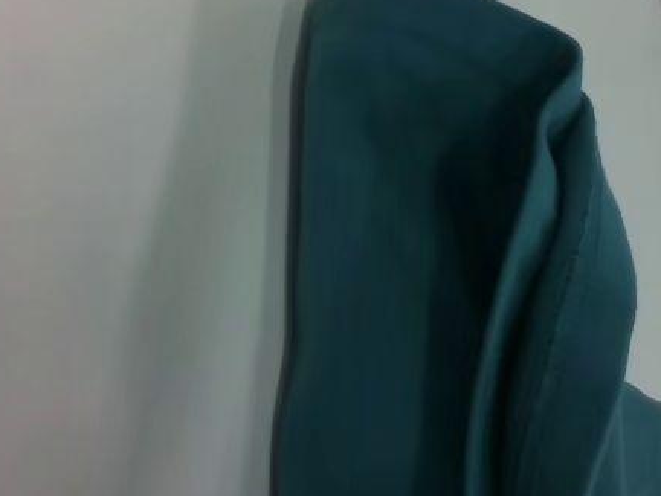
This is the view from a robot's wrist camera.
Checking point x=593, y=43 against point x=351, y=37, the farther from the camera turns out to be point x=593, y=43.
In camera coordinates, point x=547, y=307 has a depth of 20.9 centimeters.
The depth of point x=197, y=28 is 22.2 centimeters.
